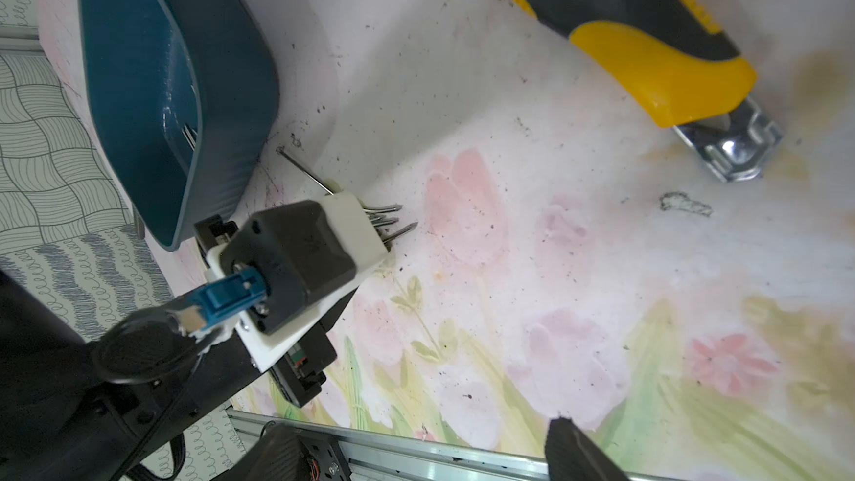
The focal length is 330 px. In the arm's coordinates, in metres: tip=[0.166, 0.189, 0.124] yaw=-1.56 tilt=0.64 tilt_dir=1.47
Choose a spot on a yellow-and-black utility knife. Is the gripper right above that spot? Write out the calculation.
Yellow-and-black utility knife: pixel (626, 11)
Where the gripper would land: (546, 282)
Gap right in the picture ≈ 0.017 m
Gap up in the picture ≈ 0.111 m
Picture right, in the arm's axes = (cos(yaw), sin(yaw)) = (cos(-1.56), sin(-1.56)) = (0.011, -1.000)
Picture up, in the arm's axes = (-sin(yaw), cos(yaw)) = (1.000, 0.011)
Move = gap right × picture right + gap up × picture up = 0.017 × (0.011, -1.000) + 0.111 × (1.000, 0.011) = (0.111, -0.016) m
Goal = tip + move = (0.166, 0.189) + (0.111, -0.016) = (0.277, 0.173) m
Distance to move = √(0.111² + (-0.016)²) = 0.112 m
Lined up (within 0.02 m)? 0.112 ≥ 0.02, so no
